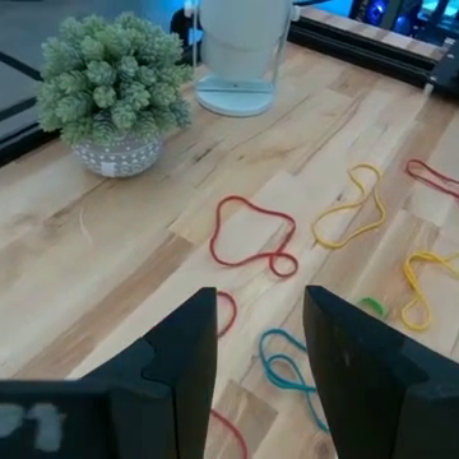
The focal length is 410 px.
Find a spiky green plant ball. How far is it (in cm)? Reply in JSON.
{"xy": [110, 96], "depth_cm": 33.9}
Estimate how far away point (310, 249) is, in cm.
38.4
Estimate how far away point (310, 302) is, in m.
0.10
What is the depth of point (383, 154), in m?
0.50
